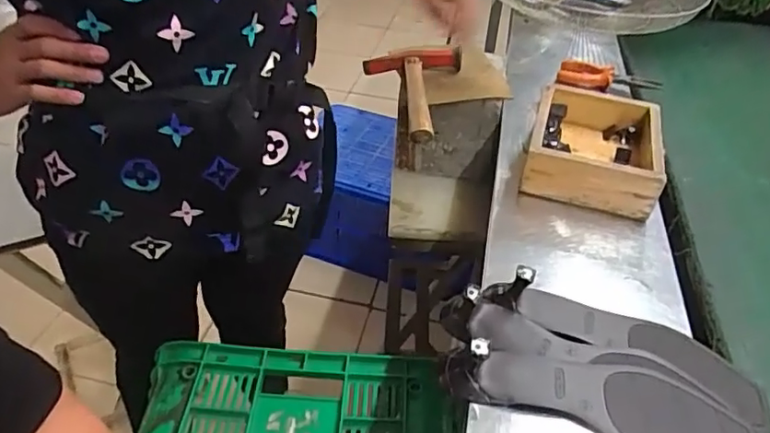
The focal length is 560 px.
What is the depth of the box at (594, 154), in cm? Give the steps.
Edge pixels: (527, 146), (666, 180)
Actual size across the line of sight ~ 18.1 cm
Size in the image = sqrt((666 - 527)**2 + (180 - 146)**2) = 143 px
Distance = focal length * actual size / size in the image = 560 * 18.1 / 143 = 70.9 cm
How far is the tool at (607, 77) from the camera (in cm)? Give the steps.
Edge pixels: (560, 65), (661, 87)
Actual size across the line of sight ~ 16.6 cm
Size in the image = sqrt((661 - 560)**2 + (87 - 65)**2) = 103 px
Distance = focal length * actual size / size in the image = 560 * 16.6 / 103 = 90.3 cm
